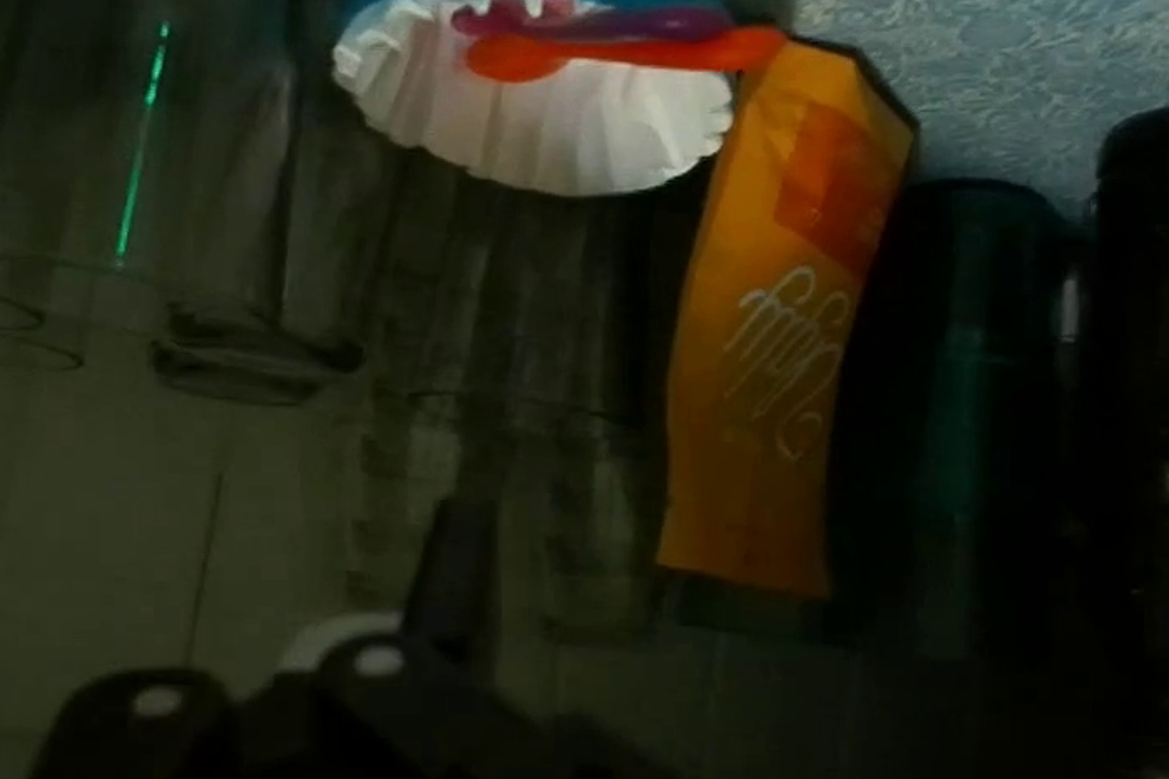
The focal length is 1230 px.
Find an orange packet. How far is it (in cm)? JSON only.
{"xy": [816, 149], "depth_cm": 40.4}
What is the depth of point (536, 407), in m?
0.435
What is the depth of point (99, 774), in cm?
9.8
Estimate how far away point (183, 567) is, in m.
0.516
